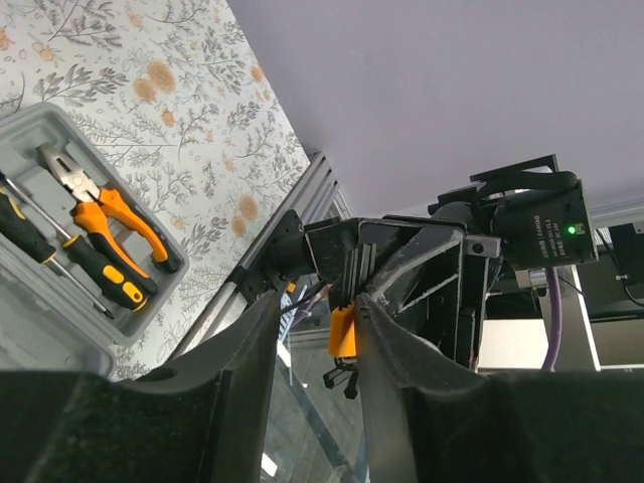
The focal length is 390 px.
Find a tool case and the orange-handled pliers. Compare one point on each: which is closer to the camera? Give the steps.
Tool case: at (52, 329), depth ~ 31.3 cm
Orange-handled pliers: at (99, 203), depth ~ 35.7 cm
Comparison: 31.3 < 35.7
Closer: tool case
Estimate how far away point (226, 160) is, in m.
0.558
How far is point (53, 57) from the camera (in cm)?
36.8
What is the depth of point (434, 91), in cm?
69.6
